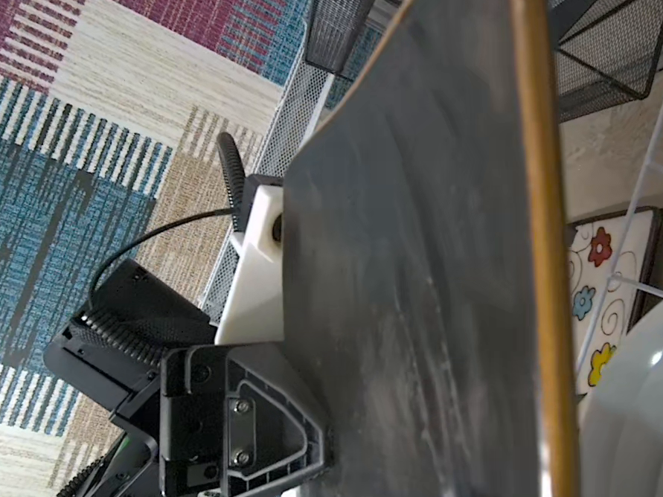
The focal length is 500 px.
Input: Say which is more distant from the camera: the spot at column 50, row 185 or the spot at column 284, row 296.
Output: spot at column 50, row 185
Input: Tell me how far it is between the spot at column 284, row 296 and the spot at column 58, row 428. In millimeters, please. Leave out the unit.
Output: 661
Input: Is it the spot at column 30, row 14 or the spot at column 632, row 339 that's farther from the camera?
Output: spot at column 30, row 14
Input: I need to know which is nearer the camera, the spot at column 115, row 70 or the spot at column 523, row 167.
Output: spot at column 523, row 167
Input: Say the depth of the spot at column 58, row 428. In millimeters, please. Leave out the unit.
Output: 780
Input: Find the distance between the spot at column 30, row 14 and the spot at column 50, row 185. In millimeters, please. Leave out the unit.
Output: 202
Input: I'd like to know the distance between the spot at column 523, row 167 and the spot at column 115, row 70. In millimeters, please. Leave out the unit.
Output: 799
